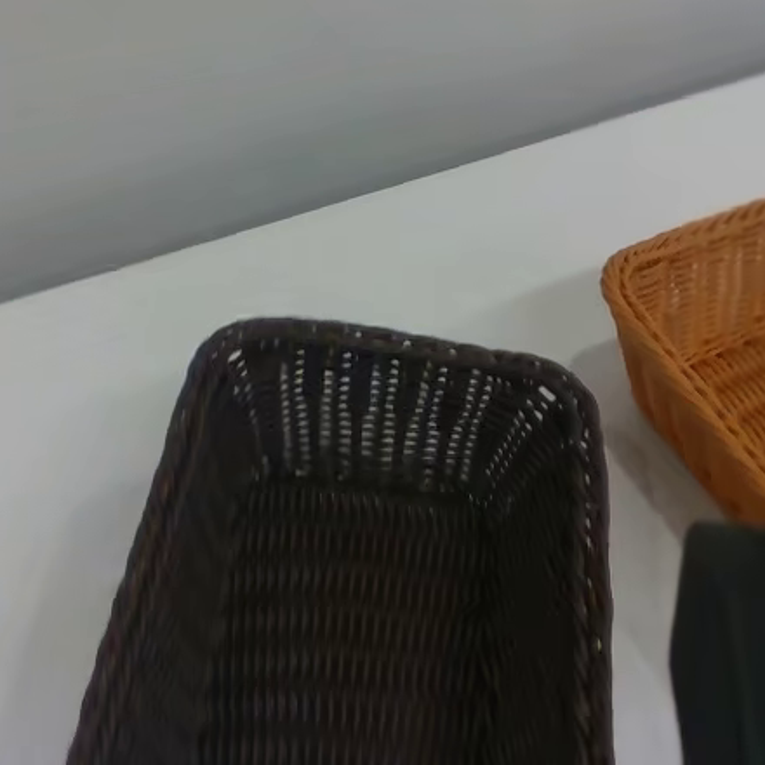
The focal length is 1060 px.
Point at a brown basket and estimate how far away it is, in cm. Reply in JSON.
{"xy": [365, 581], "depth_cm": 55.8}
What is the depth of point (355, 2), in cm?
73.0
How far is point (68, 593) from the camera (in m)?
0.564
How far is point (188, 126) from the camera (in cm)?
74.9
